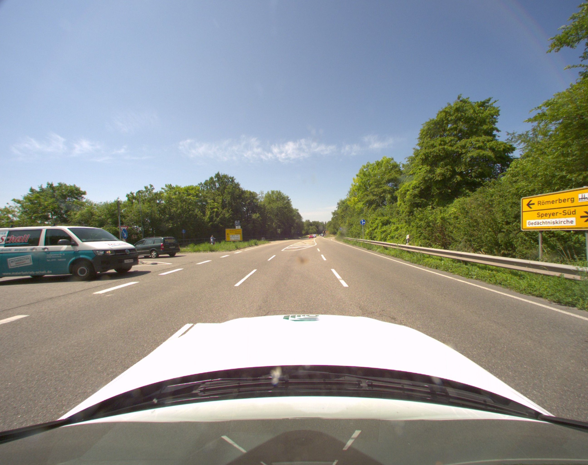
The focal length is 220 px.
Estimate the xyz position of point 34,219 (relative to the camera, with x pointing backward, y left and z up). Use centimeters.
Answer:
(-2765, 3314, 140)

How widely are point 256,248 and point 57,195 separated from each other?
3065 centimetres

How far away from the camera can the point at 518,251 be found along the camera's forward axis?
8.21 m

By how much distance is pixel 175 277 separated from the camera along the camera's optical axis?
7.73 m

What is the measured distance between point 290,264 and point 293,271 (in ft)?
6.44

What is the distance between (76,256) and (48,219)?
39.0m

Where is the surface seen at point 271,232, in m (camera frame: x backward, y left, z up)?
(-65.65, 7.86, -0.37)

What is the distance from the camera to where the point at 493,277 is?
6.27 m

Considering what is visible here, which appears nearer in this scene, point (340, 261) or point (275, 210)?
point (340, 261)

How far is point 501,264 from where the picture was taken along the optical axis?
20.4 feet

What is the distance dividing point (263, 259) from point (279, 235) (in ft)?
200

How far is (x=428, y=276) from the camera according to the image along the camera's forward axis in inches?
286

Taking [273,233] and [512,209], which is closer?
[512,209]

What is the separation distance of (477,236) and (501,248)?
1.15 metres

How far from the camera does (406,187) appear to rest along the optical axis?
1760 centimetres

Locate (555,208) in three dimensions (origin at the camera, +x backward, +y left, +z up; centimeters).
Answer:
(-588, -688, 60)

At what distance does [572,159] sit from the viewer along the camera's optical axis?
22.4 ft

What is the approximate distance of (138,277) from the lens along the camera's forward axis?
7.82 m

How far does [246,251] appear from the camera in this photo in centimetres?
1930

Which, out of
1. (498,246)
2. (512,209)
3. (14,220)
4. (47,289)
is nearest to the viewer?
(47,289)

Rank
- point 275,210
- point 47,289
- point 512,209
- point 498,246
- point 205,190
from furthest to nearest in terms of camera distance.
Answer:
point 275,210 → point 205,190 → point 498,246 → point 512,209 → point 47,289

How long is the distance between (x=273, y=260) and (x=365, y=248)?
33.9 ft

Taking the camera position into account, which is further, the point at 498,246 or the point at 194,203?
the point at 194,203
